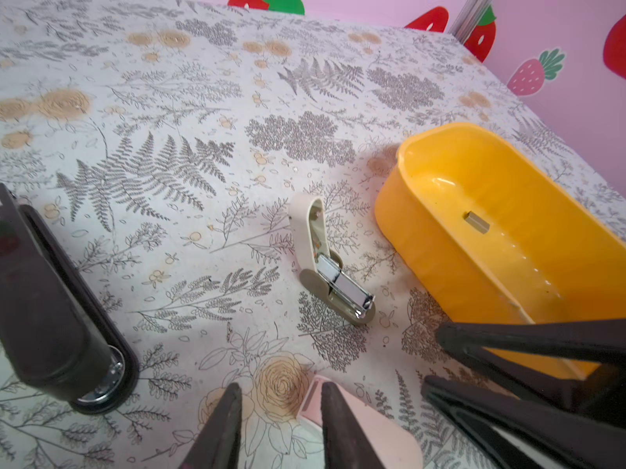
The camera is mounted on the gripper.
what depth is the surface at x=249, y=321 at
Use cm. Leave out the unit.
18.9
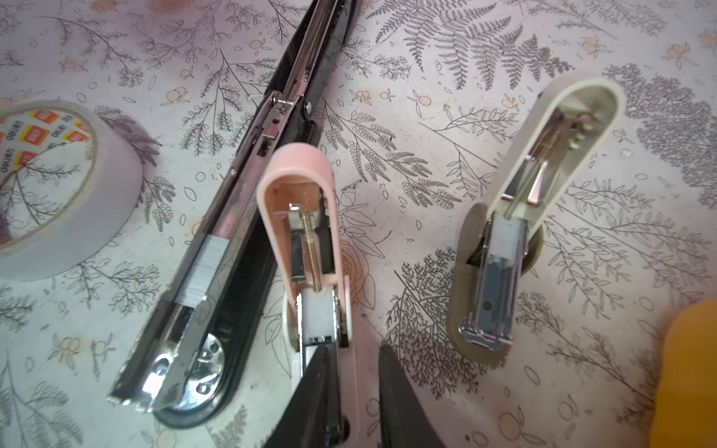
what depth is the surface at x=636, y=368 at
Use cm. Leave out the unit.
11.3
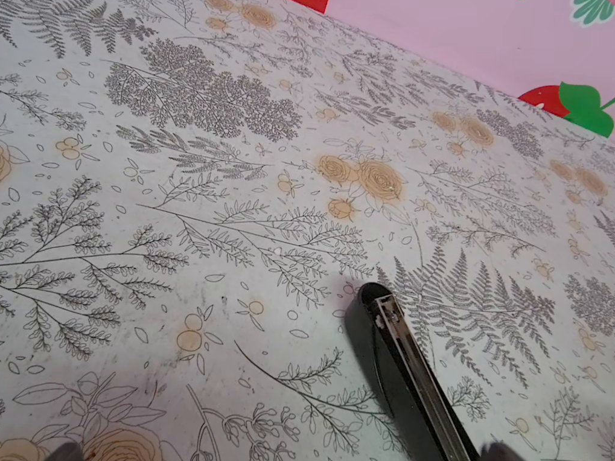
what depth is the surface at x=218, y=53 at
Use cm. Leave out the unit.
36.5
